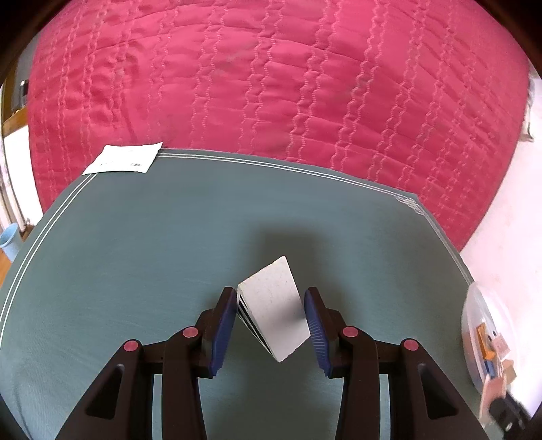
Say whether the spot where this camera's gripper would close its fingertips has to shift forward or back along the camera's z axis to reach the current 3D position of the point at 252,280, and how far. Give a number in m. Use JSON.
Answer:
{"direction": "back", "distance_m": 0.032}

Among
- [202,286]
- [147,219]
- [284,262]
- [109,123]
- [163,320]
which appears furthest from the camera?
[109,123]

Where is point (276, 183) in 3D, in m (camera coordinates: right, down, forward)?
(0.008, -0.088, 0.334)

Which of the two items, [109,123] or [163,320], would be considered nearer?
[163,320]

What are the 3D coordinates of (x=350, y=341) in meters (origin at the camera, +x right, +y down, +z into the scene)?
(0.030, 0.040, 0.069)

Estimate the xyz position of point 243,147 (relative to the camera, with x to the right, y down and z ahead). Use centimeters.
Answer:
(-5.7, -18.2, 39.1)

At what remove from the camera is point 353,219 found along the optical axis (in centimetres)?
31.0

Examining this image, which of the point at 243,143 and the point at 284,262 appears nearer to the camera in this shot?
the point at 284,262

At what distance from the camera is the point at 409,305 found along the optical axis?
0.21 metres

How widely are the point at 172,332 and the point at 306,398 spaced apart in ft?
0.38

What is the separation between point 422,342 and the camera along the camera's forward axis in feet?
0.56

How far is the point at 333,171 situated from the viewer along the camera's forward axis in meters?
0.42

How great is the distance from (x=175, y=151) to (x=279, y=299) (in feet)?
1.24

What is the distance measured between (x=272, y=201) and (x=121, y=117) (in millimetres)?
381

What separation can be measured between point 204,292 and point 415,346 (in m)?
0.16

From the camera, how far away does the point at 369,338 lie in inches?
2.73

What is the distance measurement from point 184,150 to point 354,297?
15.46 inches

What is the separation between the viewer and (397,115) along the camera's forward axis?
1.118 feet

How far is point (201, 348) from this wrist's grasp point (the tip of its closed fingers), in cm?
6.7

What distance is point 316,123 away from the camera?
368 millimetres

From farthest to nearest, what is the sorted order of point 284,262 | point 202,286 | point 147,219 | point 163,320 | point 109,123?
point 109,123, point 147,219, point 202,286, point 163,320, point 284,262

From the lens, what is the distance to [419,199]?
0.48m

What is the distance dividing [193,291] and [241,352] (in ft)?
0.23

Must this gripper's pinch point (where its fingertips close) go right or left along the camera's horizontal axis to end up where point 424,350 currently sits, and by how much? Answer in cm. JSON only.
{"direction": "right", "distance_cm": 6.0}

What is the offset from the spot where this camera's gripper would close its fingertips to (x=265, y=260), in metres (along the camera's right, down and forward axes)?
(-0.006, -0.010, 0.085)

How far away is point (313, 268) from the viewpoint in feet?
0.73

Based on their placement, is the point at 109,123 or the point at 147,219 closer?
the point at 147,219
